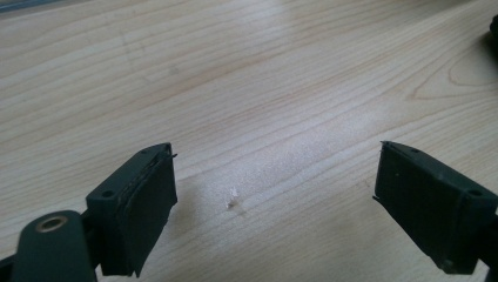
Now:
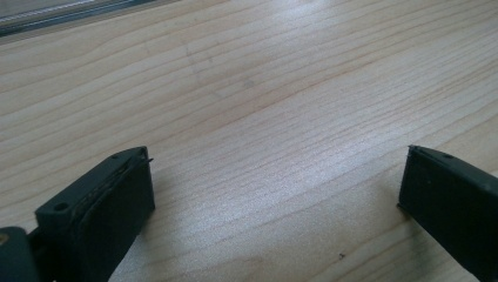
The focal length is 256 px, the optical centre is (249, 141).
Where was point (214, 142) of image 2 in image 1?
[140, 119]
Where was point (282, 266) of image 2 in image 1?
[184, 213]
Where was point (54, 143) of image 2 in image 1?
[0, 119]
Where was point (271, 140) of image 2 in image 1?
[187, 117]
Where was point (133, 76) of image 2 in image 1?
[74, 62]
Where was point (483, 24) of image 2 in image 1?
[379, 23]
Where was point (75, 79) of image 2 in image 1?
[21, 63]
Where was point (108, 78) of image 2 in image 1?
[51, 63]
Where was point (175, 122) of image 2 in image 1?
[108, 102]
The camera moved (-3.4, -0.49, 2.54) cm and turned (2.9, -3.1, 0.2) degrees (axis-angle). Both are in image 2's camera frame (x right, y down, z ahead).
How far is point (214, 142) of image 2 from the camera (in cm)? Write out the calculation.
In image 1: (140, 119)
Lens distortion: small
With the camera's turn undone = (140, 119) rotated by (-2.9, 3.1, -0.2) degrees = (156, 133)
Shift in x = 156 - 214 = -58 px
Pixels from centre = 156 - 249 = -93 px
Depth = (focal length * move right - pixels from centre * move ahead) / shift = (256 * (-3.4) - (-93) * 2.54) / (-58) = (-870.4 - (-236.22)) / (-58) = -634.18 / (-58) = 10.9 cm
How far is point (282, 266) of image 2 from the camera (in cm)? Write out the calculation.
In image 1: (184, 213)
Lens distortion: small
With the camera's turn undone = (184, 213) rotated by (-2.9, 3.1, -0.2) degrees = (198, 226)
Shift in x = 198 - 282 = -84 px
Pixels from centre = 198 - 249 = -51 px
Depth = (focal length * move right - pixels from centre * move ahead) / shift = (256 * (-3.4) - (-51) * 2.54) / (-84) = (-870.4 - (-129.54)) / (-84) = -740.86 / (-84) = 8.8 cm
